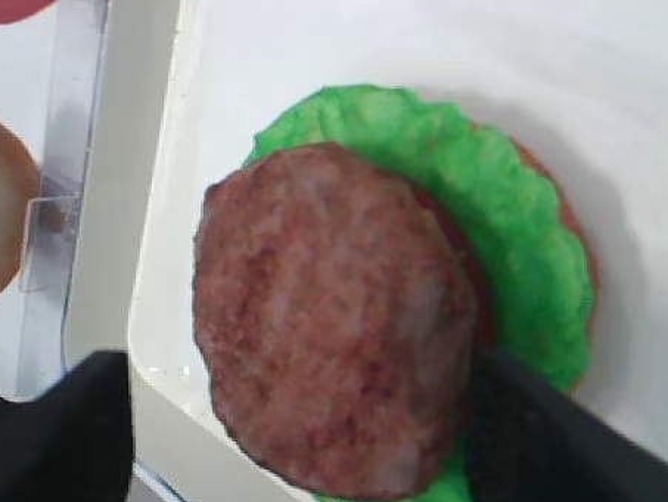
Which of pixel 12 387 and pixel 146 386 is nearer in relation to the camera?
pixel 146 386

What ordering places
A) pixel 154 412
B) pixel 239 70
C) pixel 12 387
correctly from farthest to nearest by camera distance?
pixel 12 387
pixel 154 412
pixel 239 70

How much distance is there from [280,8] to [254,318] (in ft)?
0.344

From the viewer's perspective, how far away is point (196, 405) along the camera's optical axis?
0.920 ft

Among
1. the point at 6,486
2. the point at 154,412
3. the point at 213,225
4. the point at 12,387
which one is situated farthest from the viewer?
the point at 12,387

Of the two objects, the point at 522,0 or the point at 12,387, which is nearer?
the point at 522,0

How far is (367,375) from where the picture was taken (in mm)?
163

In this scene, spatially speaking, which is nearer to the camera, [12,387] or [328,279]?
[328,279]

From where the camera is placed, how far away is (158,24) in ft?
0.833

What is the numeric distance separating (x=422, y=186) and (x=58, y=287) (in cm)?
21.7

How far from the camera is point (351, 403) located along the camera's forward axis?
167 millimetres

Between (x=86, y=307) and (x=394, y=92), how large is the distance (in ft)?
0.545

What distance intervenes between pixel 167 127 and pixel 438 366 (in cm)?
15.9

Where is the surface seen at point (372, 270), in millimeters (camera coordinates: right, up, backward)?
(8, -4, -160)

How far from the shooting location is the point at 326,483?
17.7 centimetres

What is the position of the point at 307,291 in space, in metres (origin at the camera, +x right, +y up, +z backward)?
(-0.006, -0.010, -0.171)

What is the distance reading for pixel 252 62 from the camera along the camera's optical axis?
23.9 cm

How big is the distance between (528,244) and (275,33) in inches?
4.51

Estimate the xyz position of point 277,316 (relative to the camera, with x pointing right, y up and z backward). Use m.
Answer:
(-0.014, -0.016, -0.177)

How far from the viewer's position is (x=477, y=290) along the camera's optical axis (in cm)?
16.5

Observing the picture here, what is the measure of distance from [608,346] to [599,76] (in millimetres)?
65

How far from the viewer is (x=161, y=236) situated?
0.920 ft

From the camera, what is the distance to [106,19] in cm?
24.4
